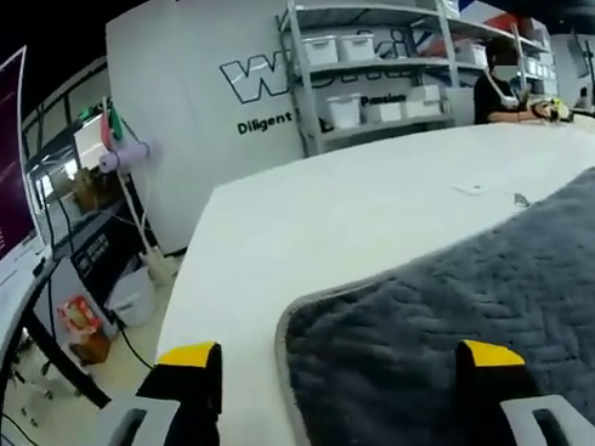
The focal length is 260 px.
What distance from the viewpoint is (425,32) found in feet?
7.25

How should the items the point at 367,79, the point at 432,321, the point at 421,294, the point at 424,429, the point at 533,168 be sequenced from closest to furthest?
the point at 424,429, the point at 432,321, the point at 421,294, the point at 533,168, the point at 367,79

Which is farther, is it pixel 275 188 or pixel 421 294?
pixel 275 188

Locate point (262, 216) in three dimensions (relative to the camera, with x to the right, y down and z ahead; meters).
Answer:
(-0.061, -0.011, 0.451)

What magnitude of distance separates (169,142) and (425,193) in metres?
2.30

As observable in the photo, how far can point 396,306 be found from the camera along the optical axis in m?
0.17

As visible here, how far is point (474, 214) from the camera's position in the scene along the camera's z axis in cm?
27.6

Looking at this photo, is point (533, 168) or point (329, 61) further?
point (329, 61)

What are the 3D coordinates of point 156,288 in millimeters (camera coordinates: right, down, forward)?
(-1222, 529, 1908)

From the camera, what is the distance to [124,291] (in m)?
1.58

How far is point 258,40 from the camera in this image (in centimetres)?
202.9

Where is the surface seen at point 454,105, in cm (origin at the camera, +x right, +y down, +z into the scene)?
(99.2, -79.6, 133.1)

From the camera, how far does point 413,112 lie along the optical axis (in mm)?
2043

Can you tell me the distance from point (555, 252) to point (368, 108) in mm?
2351

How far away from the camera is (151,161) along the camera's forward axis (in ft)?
6.70

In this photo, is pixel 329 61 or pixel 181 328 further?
pixel 329 61

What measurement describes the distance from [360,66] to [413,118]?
68.3 cm

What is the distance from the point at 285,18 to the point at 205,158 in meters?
1.45

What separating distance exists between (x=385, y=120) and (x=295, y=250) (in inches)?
82.69

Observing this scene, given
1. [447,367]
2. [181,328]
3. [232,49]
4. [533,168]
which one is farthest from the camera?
[232,49]

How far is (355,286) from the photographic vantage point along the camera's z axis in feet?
0.66

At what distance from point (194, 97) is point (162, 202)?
100.1 cm

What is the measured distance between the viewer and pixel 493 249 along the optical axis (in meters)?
0.19
